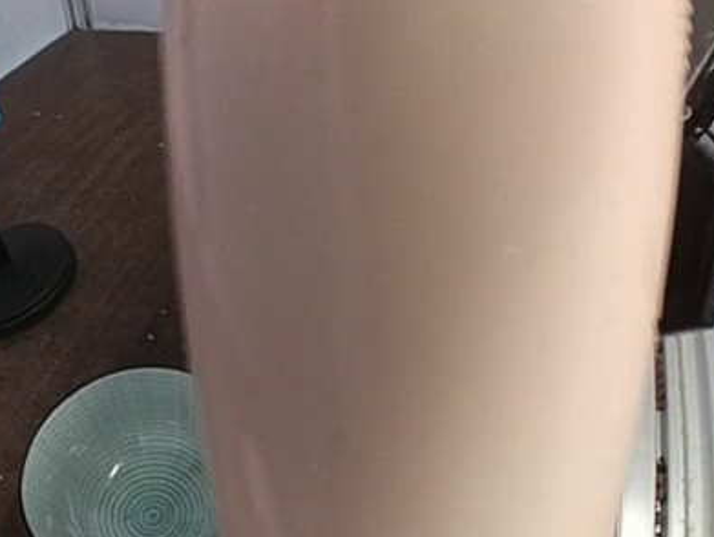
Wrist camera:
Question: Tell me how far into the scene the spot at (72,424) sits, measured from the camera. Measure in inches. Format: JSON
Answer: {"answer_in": 10.7}

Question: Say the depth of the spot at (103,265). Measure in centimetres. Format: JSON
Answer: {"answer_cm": 42.4}

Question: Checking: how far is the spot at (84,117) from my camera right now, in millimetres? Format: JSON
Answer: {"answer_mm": 585}

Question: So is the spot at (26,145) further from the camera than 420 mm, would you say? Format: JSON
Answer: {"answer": true}

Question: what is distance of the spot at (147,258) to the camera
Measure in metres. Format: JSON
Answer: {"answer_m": 0.428}

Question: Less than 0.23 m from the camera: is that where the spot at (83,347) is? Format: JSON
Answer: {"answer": false}

